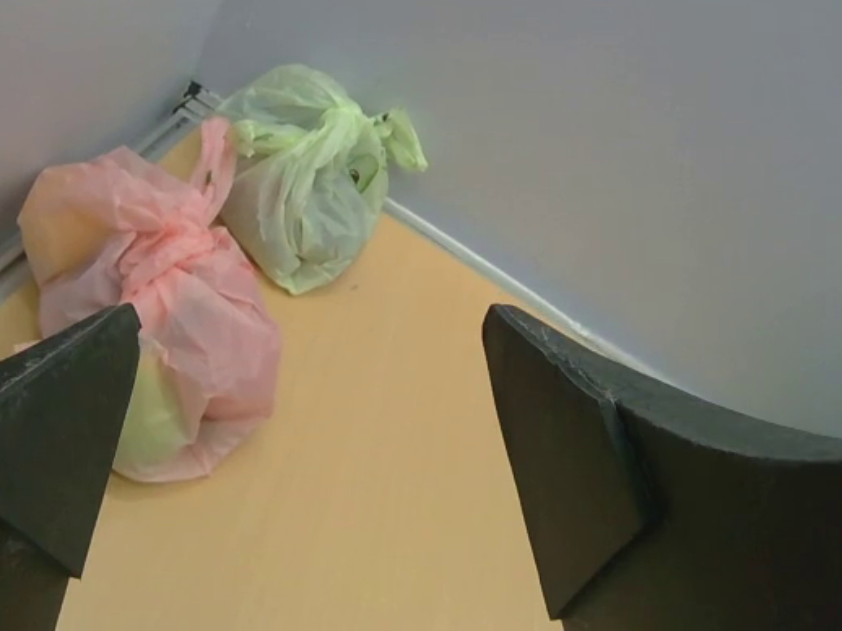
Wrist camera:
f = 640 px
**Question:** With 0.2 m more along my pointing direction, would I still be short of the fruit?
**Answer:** nope

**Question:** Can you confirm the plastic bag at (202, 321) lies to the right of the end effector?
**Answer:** nope

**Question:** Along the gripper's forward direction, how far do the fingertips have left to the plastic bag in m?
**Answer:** 0.147 m

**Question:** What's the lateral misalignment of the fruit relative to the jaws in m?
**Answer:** 0.110 m to the left

